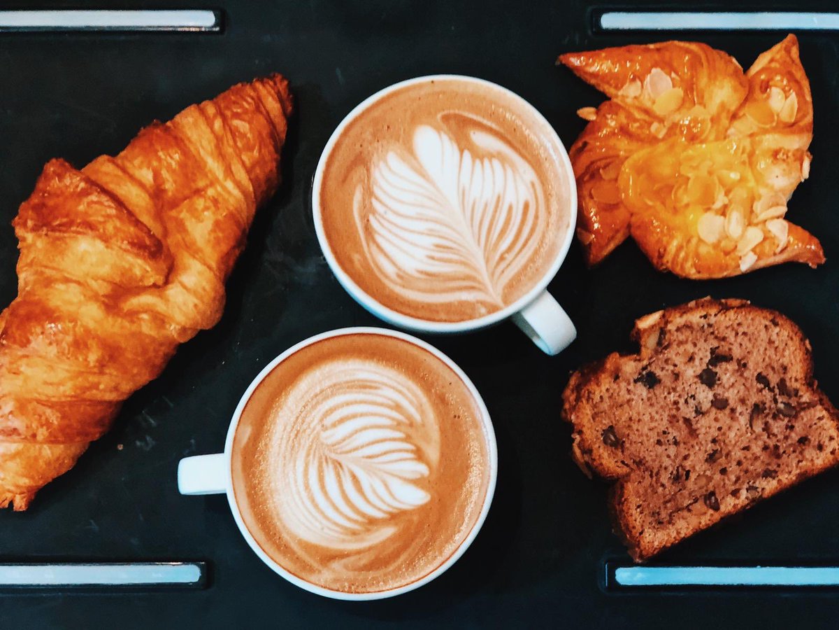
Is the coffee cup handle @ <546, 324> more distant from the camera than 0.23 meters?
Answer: yes
